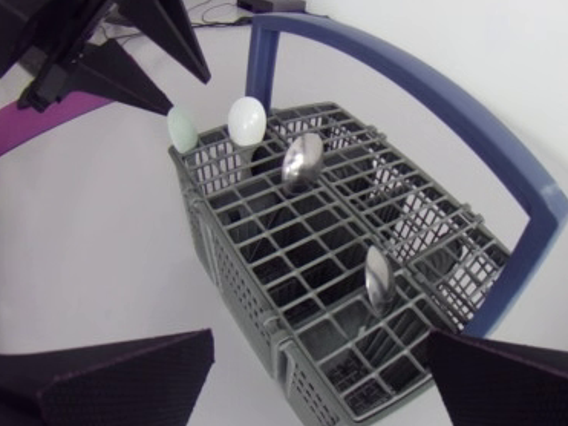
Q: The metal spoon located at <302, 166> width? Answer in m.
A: 0.022 metres.
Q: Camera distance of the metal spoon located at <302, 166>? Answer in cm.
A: 18.9 centimetres.
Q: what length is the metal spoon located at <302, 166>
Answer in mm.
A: 32 millimetres.
